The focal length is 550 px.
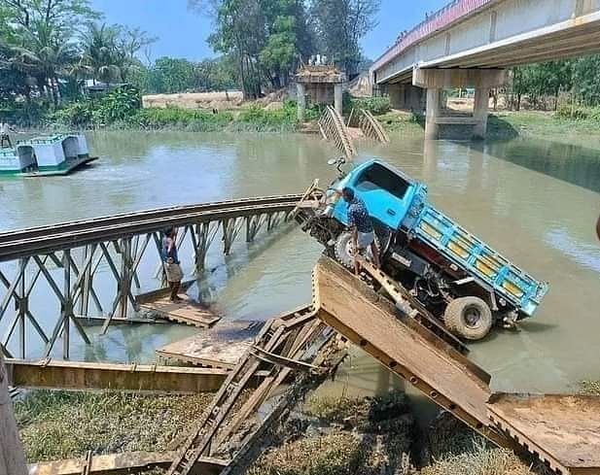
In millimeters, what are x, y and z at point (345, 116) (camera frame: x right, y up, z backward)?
(3826, 10175, -45625)

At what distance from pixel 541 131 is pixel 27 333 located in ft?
132

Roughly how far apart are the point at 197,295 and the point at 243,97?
5366 cm

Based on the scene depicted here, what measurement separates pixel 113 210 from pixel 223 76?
56.9 m

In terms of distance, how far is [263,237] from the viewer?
15.2 metres

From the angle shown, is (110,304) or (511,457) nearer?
(511,457)

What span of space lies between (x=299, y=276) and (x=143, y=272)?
3582 mm

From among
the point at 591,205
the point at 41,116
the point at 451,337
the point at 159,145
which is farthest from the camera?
the point at 41,116

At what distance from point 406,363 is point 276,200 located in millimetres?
10338

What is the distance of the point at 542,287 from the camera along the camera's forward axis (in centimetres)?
896

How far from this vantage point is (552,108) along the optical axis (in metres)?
49.8

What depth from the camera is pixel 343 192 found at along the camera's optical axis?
27.2 feet

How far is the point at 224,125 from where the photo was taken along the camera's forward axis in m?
47.1

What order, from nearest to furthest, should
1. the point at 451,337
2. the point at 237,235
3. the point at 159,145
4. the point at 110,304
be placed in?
the point at 451,337, the point at 110,304, the point at 237,235, the point at 159,145

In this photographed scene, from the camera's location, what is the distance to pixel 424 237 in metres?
8.72

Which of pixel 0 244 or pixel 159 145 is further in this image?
pixel 159 145

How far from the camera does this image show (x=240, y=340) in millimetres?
7699

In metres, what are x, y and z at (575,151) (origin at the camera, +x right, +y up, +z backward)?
(16.28, 5.12, -32.25)

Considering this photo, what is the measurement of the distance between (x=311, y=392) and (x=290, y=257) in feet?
25.1

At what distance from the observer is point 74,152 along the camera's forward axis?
29.5 metres

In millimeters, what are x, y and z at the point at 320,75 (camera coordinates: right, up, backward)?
(1617, 12859, -43156)

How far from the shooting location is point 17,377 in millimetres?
5699

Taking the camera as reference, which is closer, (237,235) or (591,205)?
(237,235)
